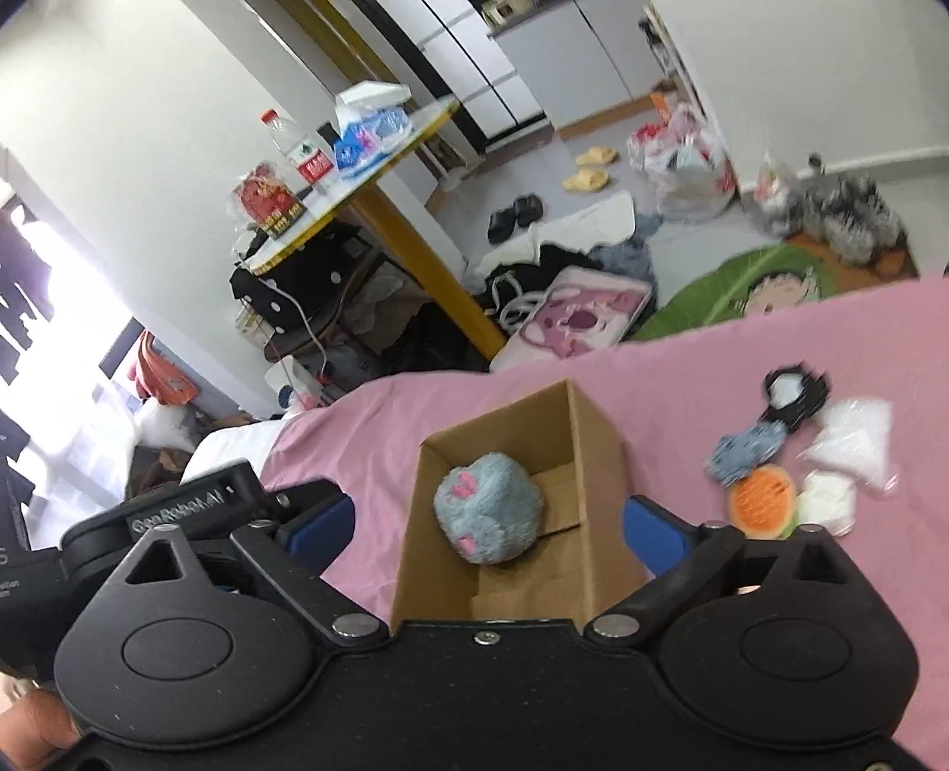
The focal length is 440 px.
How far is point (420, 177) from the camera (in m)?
2.451
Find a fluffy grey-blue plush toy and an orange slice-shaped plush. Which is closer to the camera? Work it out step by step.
Fluffy grey-blue plush toy: at (490, 513), depth ~ 31.6 cm
Orange slice-shaped plush: at (763, 502), depth ~ 23.8 cm
Compare the depths: 23.8 < 31.6
Answer: orange slice-shaped plush
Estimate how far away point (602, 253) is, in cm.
127.1
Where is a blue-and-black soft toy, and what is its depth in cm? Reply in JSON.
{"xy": [766, 427], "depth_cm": 27.3}
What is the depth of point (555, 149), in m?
2.069
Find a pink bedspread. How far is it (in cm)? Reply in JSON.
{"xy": [771, 344], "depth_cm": 31.9}
